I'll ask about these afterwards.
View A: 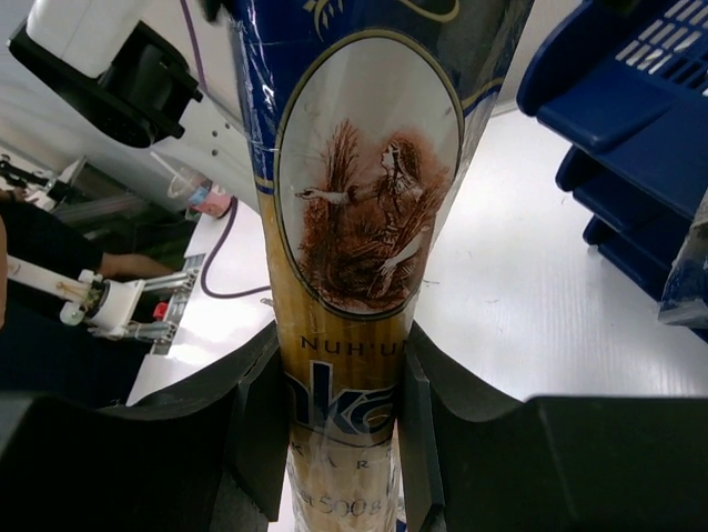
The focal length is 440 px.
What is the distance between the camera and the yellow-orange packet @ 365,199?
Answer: 8.6 cm
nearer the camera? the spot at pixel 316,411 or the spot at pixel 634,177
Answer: the spot at pixel 316,411
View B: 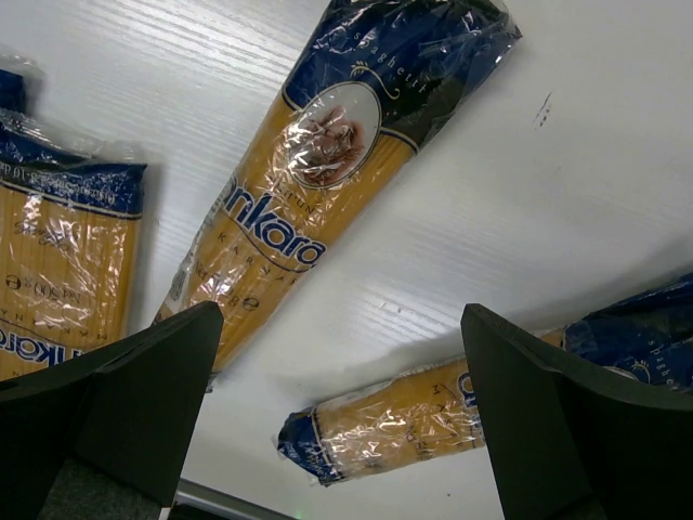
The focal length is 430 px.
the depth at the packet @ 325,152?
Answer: 20.6 cm
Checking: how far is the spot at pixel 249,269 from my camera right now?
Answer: 22.8 cm
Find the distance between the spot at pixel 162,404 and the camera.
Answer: 10.7 cm
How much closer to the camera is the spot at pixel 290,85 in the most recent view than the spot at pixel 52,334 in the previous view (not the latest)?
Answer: 71.2 cm
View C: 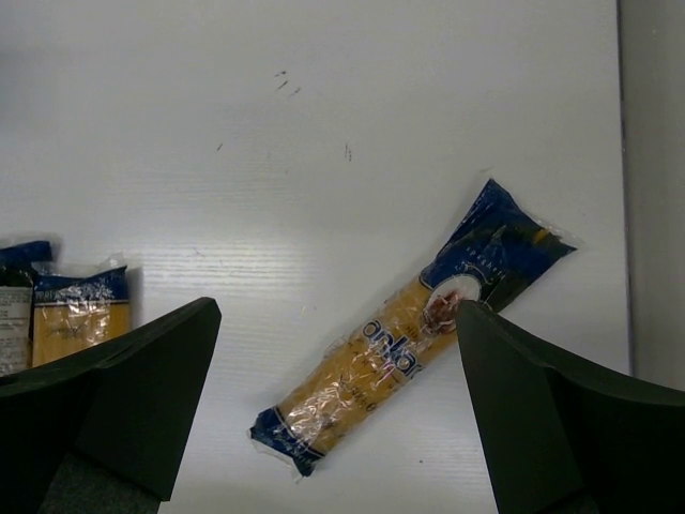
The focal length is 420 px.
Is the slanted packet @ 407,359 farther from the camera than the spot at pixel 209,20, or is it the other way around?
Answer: the spot at pixel 209,20
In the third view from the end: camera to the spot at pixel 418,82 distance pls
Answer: 7.6 cm
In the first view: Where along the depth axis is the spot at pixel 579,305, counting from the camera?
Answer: 45.1 cm
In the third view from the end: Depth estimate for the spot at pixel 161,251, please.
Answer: 296.3 cm
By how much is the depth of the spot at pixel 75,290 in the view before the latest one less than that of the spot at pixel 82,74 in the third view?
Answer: 14.6 cm
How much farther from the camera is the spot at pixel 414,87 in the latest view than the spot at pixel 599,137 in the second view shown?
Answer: 14.5 cm
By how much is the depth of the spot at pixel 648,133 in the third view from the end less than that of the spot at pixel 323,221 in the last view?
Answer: 10.5 cm
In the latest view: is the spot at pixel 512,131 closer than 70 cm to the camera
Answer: yes
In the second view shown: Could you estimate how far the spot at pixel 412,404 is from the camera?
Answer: 25.4 cm
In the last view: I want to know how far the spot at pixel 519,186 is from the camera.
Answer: 35.5 cm
